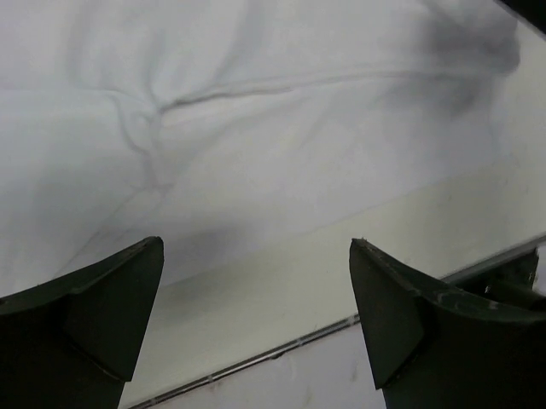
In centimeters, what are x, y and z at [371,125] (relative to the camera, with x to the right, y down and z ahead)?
(9.4, -7.4, 30.0)

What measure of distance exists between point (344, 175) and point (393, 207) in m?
0.076

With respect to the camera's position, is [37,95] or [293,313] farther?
[293,313]

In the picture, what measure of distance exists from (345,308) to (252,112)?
23.0 cm

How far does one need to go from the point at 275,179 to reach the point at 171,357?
0.178m

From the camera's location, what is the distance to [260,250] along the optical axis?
0.959ft

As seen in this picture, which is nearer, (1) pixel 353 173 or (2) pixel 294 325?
(1) pixel 353 173

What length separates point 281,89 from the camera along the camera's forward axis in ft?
0.839

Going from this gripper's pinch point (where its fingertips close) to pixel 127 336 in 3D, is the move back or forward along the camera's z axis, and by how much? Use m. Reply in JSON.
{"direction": "back", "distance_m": 0.035}

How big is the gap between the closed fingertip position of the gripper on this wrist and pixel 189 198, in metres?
0.118

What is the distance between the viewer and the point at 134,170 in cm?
23.0

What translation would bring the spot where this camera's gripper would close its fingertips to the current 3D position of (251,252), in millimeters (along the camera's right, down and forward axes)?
(-8, 22, 139)

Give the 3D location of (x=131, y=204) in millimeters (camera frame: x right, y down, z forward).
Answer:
(-95, -2, 236)

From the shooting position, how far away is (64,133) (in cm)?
20.7

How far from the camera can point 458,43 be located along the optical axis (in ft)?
1.026

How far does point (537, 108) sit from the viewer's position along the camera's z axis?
0.391 m

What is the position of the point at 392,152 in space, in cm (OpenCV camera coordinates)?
(12.0, -5.3, 31.9)

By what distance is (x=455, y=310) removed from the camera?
69 millimetres

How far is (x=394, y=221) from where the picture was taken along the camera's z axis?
1.145 ft

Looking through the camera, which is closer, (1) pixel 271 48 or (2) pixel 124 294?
(2) pixel 124 294

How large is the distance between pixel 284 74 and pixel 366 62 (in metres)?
0.077

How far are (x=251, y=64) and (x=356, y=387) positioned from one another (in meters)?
0.385

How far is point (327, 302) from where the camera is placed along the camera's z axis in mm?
345

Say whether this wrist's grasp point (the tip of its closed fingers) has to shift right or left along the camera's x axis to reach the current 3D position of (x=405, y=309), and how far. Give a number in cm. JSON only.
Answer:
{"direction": "right", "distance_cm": 4.2}

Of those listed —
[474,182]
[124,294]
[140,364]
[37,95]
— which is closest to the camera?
[124,294]

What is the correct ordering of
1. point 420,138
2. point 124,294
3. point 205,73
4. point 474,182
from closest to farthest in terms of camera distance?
point 124,294 < point 205,73 < point 420,138 < point 474,182

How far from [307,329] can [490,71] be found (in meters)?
0.325
